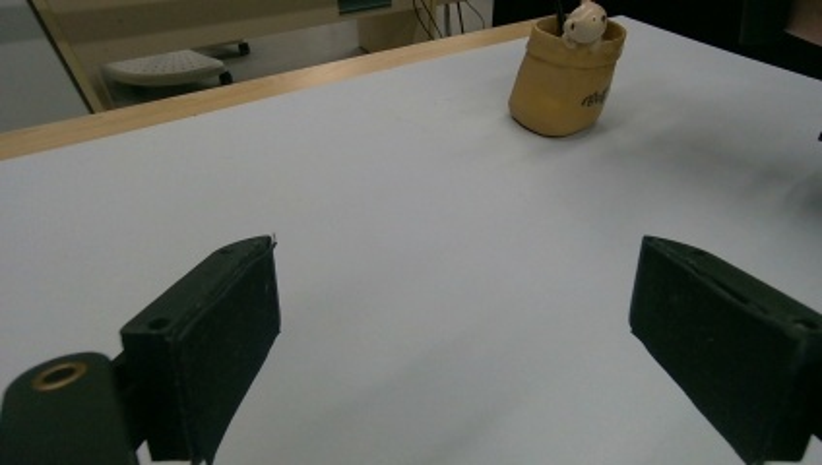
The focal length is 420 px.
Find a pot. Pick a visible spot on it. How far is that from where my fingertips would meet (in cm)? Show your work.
Where the fingertips would meet: at (447, 260), depth ~ 11.4 cm
Pot: at (567, 80), depth ~ 32.4 cm
Forward = object depth - fingertip depth = 32.4 - 11.4 = 21.0 cm
Right of the fingertips ~ 11.1 cm
Down from the fingertips ~ -12.5 cm
Distance = sqrt(forward**2 + right**2 + down**2) = sqrt(21.0**2 + 11.1**2 + (-12.5)**2) = 26.8 cm
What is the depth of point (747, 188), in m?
0.31
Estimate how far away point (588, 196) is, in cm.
30.0
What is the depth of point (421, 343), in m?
0.21
